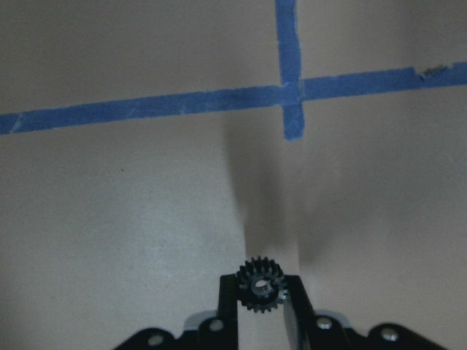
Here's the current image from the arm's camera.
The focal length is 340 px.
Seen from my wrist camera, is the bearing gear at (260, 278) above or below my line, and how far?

up: 14 mm

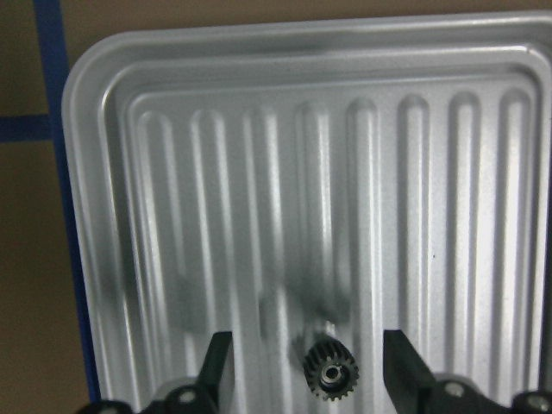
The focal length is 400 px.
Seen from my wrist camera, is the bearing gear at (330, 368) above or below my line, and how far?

down: 10 mm

